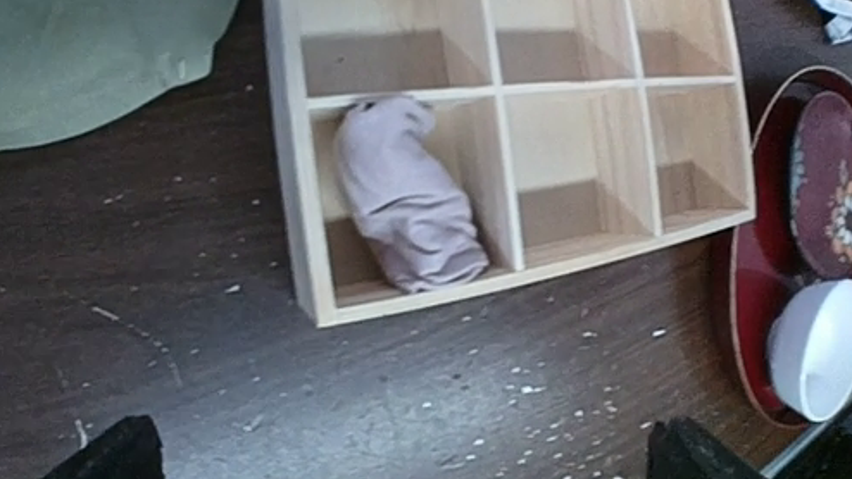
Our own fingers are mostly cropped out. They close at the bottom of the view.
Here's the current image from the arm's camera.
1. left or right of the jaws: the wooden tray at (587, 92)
Right, judging by the image.
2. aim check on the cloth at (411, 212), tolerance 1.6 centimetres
no
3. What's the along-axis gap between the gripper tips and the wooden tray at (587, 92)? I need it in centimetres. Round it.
21 centimetres more.
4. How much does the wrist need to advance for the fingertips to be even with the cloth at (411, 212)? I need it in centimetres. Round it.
Roughly 15 centimetres.
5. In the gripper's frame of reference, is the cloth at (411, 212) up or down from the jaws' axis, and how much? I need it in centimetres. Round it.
It's 3 centimetres down.
